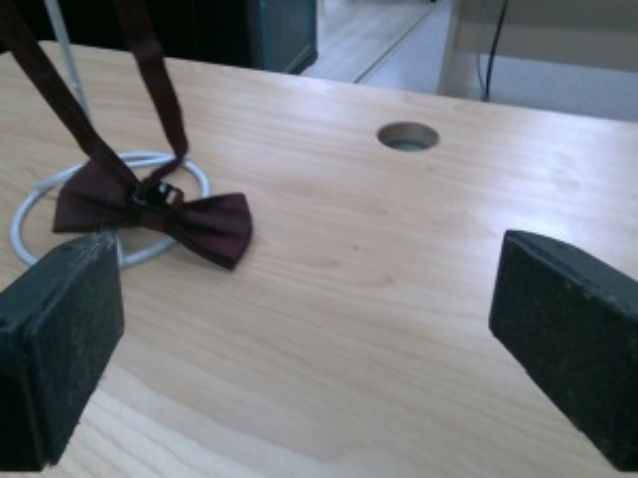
further back: the point at (476, 267) or the point at (331, 199): the point at (331, 199)
further back: the point at (52, 176) or the point at (583, 312): the point at (52, 176)
further back: the point at (45, 331) or the point at (13, 267): the point at (13, 267)
distance camera to the point at (506, 355): 223 mm
